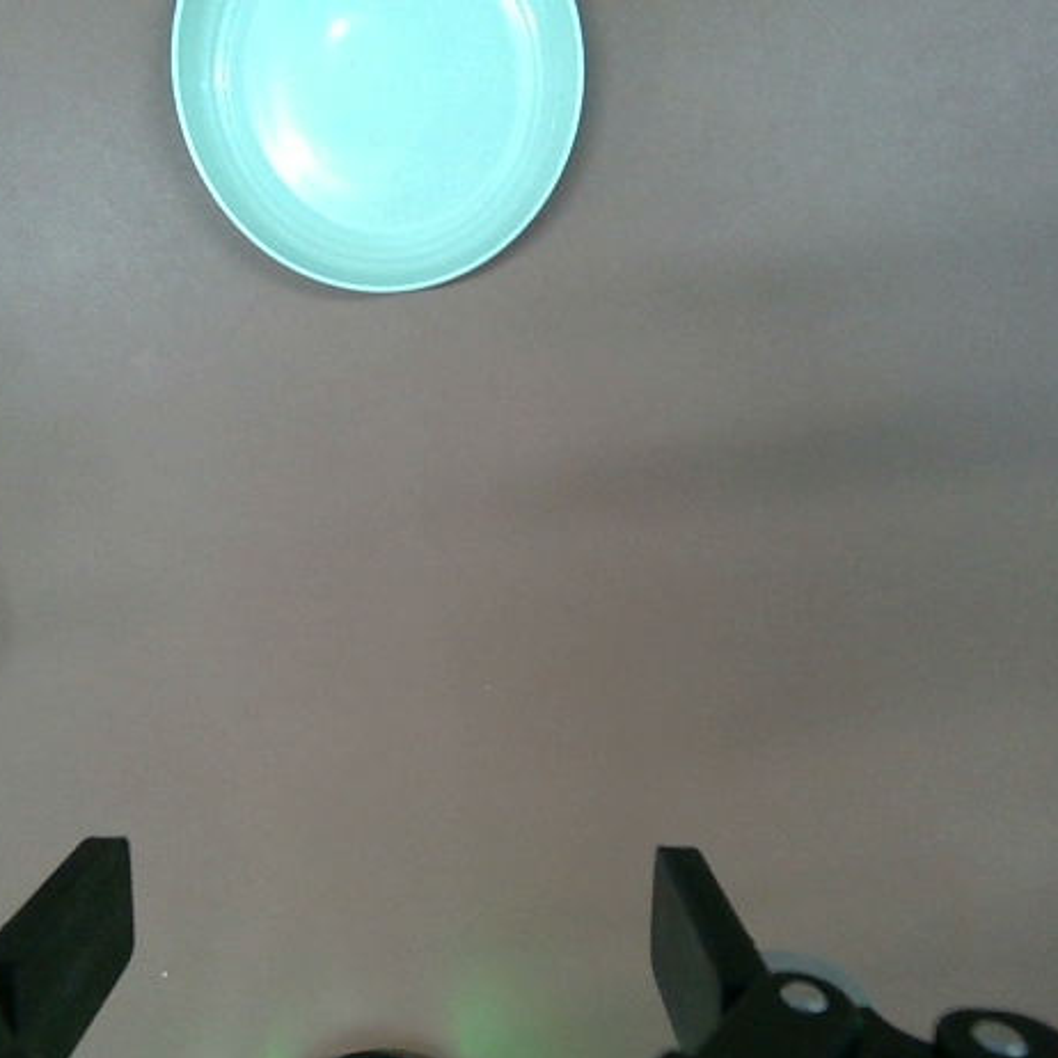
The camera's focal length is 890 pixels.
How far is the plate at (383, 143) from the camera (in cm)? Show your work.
Real span ≈ 18.9 cm
Opposite edges: (188, 146), (571, 146)
Span in pixels = 571 - 188 = 383 px
Depth = focal length · real span / span in pixels = 890 · 18.9 / 383 = 43.9 cm
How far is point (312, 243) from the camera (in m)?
0.461
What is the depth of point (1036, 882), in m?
0.630
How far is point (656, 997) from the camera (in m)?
0.656
